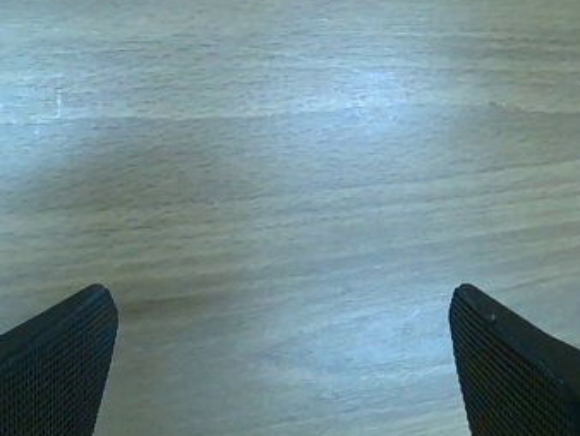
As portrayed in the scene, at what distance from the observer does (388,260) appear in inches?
9.30

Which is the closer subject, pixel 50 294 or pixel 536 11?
pixel 50 294

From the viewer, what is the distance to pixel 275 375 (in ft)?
0.749

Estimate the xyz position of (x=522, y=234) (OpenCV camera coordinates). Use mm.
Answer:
(88, 6, 251)

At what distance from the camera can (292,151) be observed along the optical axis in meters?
0.223

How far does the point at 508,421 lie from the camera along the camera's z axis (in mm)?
109

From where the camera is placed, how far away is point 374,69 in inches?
9.01

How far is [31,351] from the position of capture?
0.352 ft

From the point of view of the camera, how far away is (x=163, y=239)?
0.703ft

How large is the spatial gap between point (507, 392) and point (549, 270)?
0.524 ft

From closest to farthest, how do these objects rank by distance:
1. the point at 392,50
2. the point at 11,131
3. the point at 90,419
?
1. the point at 90,419
2. the point at 11,131
3. the point at 392,50

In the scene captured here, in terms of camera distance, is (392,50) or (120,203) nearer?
(120,203)

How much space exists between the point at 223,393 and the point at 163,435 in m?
0.023

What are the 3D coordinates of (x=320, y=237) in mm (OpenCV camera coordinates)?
(10, 7, 229)

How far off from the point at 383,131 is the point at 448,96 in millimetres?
28

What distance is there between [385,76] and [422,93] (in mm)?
15

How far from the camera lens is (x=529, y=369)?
98 millimetres

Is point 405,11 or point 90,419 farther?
point 405,11

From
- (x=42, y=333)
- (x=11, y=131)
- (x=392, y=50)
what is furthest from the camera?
(x=392, y=50)

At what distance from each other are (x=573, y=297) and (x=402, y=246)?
0.256ft

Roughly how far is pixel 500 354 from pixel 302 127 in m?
0.126

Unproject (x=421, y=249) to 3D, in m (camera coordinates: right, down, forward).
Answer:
(0.047, 0.011, 0.240)

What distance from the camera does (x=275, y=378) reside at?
228 mm
